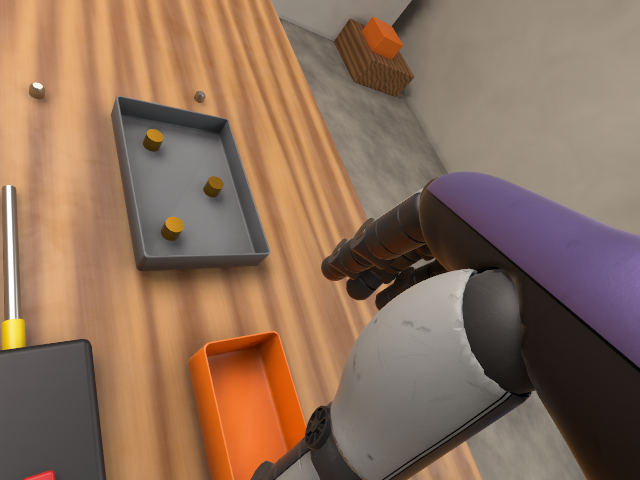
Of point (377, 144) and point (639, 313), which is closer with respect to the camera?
point (639, 313)

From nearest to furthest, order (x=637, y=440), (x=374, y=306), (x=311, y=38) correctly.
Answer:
1. (x=637, y=440)
2. (x=374, y=306)
3. (x=311, y=38)

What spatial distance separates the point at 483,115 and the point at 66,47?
2854 mm

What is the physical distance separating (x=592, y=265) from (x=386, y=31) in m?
3.182

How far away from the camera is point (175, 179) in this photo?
537 mm

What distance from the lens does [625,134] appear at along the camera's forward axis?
223.6cm

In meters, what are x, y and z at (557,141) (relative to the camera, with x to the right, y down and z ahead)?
(1.497, -0.621, 2.501)

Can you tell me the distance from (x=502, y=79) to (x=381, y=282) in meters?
2.947

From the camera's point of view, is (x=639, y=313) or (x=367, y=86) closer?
(x=639, y=313)

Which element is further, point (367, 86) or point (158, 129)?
point (367, 86)

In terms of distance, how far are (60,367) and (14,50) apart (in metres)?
0.421

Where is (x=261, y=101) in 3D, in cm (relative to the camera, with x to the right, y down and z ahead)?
(-11.1, -26.2, 75.1)

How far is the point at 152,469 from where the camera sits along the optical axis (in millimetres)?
358

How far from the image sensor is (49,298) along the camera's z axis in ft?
1.252

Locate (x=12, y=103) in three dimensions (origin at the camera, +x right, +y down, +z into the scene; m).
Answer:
(-0.359, -0.159, 0.463)

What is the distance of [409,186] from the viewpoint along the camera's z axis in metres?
2.626

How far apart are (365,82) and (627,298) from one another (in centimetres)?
317.3

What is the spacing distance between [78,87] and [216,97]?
21.4 cm

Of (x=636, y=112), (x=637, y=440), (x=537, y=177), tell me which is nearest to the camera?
(x=637, y=440)

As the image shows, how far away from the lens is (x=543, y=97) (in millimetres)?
2564

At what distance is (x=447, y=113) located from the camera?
309.6 centimetres

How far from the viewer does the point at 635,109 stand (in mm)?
2201

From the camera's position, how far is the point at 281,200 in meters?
0.640
